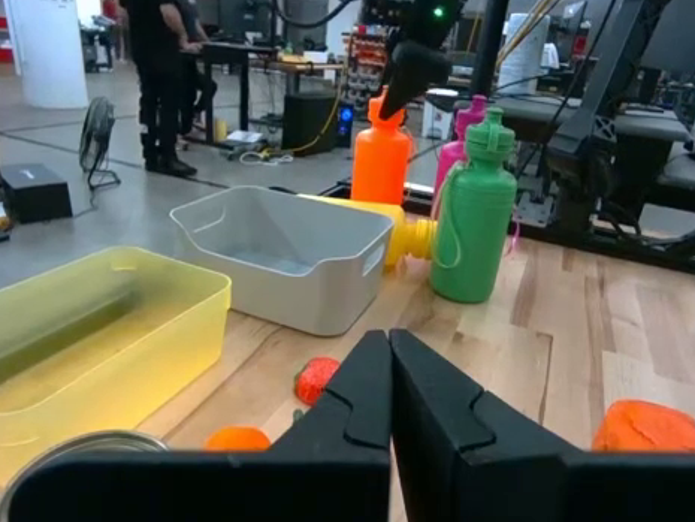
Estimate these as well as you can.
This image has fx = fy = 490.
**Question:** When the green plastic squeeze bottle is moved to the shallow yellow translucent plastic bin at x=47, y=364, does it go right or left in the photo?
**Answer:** left

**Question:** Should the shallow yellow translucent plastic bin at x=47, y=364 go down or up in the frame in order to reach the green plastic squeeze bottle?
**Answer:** up

